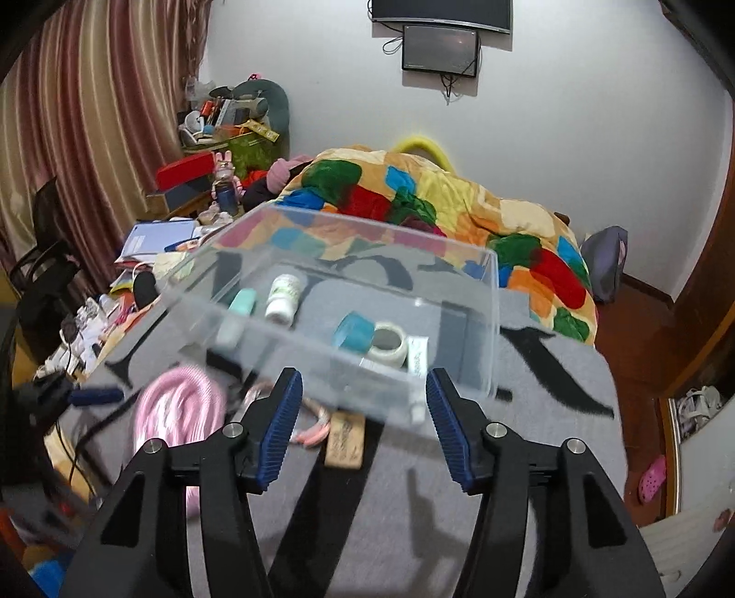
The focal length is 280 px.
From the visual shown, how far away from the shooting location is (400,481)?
16.3 centimetres

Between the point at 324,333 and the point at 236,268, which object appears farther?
the point at 236,268

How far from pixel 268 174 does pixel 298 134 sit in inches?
37.00

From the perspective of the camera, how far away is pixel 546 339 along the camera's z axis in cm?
25.7

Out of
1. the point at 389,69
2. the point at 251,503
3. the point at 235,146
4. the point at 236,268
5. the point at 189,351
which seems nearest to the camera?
the point at 251,503

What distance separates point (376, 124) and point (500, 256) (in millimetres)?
1261

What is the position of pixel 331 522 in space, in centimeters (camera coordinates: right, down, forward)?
(-1.9, 13.7, 14.0)

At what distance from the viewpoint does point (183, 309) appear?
0.197 m

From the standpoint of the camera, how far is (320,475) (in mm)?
164

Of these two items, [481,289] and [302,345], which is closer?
[302,345]

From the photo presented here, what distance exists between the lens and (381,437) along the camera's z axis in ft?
0.614

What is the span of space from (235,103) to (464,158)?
1.452 m

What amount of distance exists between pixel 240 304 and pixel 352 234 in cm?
13.1

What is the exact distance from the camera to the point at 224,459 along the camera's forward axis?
61 millimetres

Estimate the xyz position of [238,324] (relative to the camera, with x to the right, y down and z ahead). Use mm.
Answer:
(-81, 13, 174)

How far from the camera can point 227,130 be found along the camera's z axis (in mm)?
1335

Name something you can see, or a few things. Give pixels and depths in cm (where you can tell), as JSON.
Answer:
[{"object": "teal tape roll", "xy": [353, 332], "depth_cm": 21.1}, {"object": "mint tube", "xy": [242, 301], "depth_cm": 26.4}, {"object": "floor", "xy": [637, 429]}, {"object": "clear plastic box", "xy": [460, 295]}, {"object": "colourful patchwork quilt", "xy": [460, 207], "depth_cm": 74.4}, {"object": "white tape roll", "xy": [389, 345], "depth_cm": 22.7}]

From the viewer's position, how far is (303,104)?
144.4 centimetres
